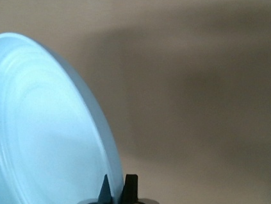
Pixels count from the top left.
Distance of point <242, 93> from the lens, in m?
0.290
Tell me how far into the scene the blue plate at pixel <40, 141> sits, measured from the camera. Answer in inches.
8.6
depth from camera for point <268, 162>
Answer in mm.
306
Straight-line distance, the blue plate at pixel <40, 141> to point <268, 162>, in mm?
266
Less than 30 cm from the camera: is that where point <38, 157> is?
yes
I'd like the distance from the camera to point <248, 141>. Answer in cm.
30.8
